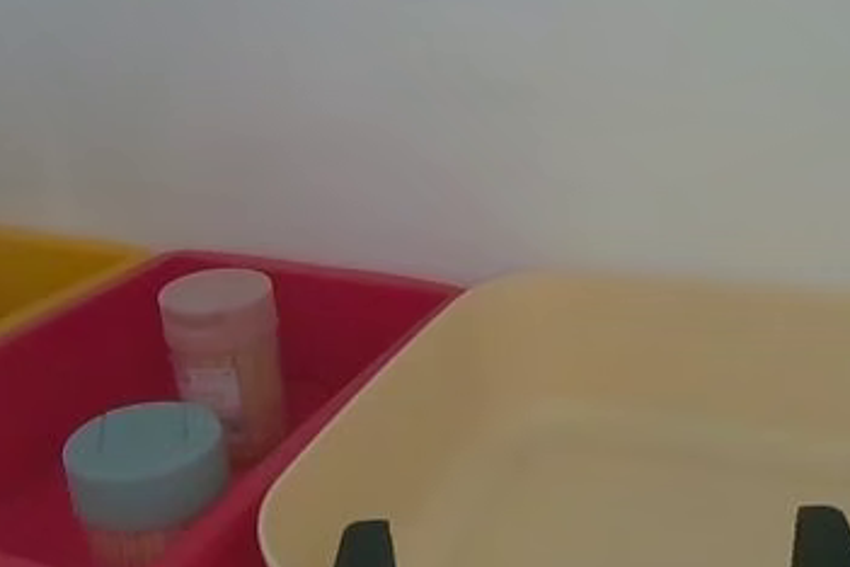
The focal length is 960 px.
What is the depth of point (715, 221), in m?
0.445
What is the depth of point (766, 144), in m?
0.424
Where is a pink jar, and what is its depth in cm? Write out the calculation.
Position in the image: (221, 311)
Opposite edges: (212, 269), (239, 464)
Span in the image = sqrt((239 - 212)^2 + (464 - 269)^2) = 197 px
Real span ≈ 9.1 cm
Distance from the camera = focal length * real span / span in the image = 960 * 9.1 / 197 = 44.3 cm
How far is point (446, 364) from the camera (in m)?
0.421
